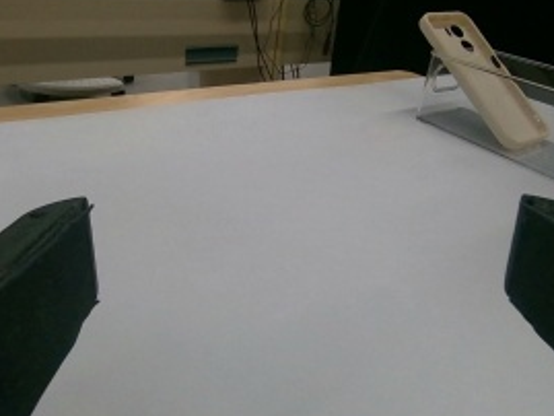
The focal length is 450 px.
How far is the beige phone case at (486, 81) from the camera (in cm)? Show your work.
Real size: about 17.3 cm
Endpoints: (437, 13), (532, 146)
Size in pixels = sqrt((532 - 437)^2 + (146 - 13)^2) = 163 px
Distance from the camera = focal length * real size / size in pixels = 450 * 17.3 / 163 = 47.8 cm
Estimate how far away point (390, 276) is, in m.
0.249
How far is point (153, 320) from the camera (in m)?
0.206
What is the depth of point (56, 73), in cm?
137.1
